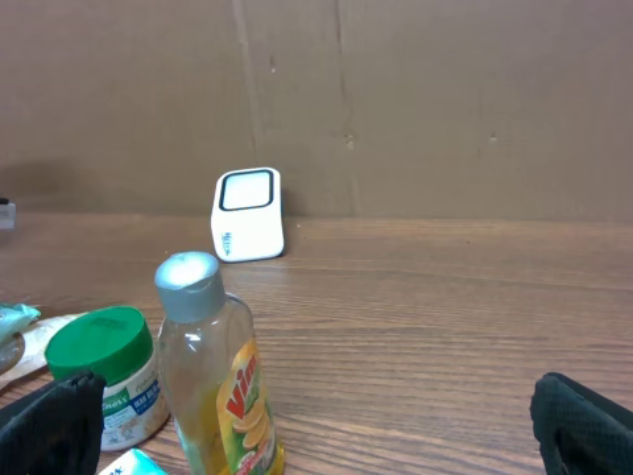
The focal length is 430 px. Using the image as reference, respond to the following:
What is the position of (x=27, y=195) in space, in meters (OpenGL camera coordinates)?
(-0.590, 0.085, -0.883)

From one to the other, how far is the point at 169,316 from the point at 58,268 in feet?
1.607

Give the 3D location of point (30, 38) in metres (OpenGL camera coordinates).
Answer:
(-0.471, 0.328, -0.711)

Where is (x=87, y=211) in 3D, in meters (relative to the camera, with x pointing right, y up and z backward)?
(-0.447, 0.050, -0.845)

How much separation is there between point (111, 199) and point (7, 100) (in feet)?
0.834

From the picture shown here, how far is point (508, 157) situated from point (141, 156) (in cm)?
58.5

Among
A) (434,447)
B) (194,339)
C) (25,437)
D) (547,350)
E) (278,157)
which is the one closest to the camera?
(25,437)

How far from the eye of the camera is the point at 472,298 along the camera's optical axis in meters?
0.429

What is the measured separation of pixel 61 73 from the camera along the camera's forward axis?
72.0 cm

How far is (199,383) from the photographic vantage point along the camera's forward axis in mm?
216

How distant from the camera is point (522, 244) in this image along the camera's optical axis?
1.702 ft

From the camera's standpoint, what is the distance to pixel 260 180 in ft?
1.948

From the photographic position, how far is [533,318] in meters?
0.391

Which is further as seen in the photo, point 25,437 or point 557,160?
point 557,160

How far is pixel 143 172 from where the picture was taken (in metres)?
0.756

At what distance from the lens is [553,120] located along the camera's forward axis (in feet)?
1.691

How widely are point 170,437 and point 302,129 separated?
440 mm

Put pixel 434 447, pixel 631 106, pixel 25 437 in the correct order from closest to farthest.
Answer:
pixel 25 437 < pixel 434 447 < pixel 631 106

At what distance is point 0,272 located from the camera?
0.616 m

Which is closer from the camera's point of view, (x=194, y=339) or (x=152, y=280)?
(x=194, y=339)

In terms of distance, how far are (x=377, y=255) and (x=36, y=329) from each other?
37.3cm

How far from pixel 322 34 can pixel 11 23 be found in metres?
0.540
